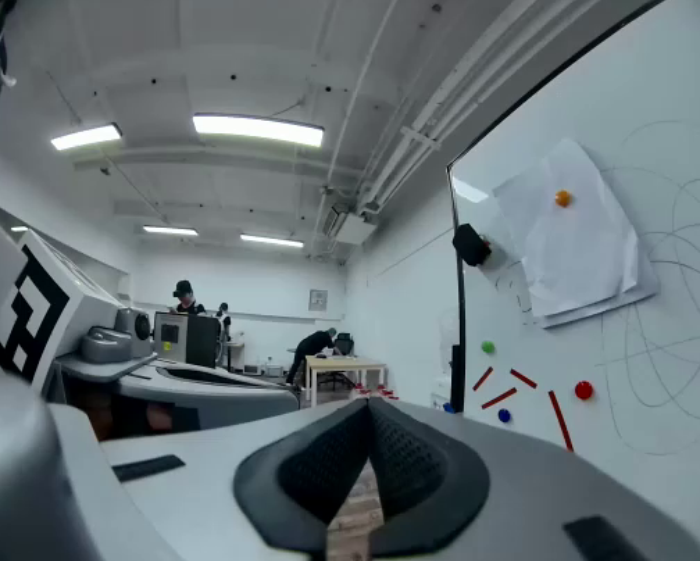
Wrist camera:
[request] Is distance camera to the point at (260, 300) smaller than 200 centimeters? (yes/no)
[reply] no
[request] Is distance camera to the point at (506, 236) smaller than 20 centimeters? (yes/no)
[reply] no
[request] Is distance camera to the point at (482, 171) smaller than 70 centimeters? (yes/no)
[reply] yes
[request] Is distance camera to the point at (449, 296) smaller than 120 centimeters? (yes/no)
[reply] no
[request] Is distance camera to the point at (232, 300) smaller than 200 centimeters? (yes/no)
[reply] no
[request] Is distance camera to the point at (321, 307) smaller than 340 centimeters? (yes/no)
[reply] no
